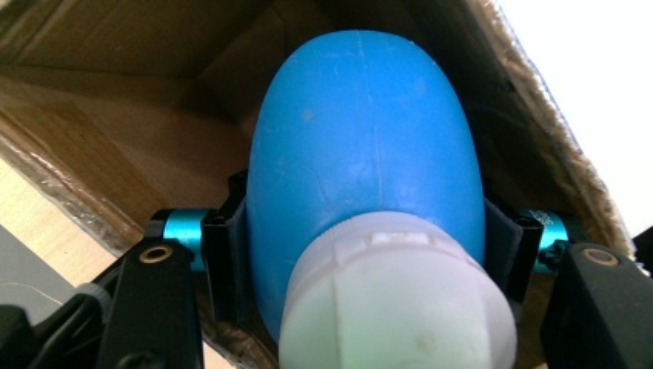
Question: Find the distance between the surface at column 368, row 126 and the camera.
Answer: 7.5 cm

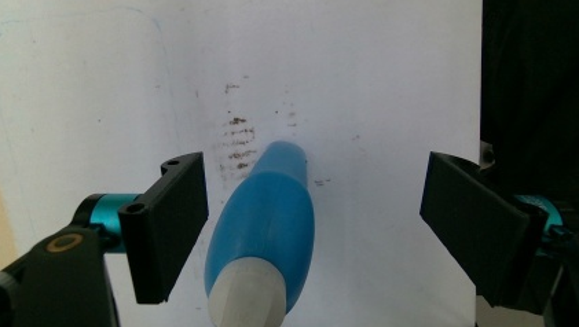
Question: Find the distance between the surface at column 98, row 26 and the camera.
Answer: 28.6 cm

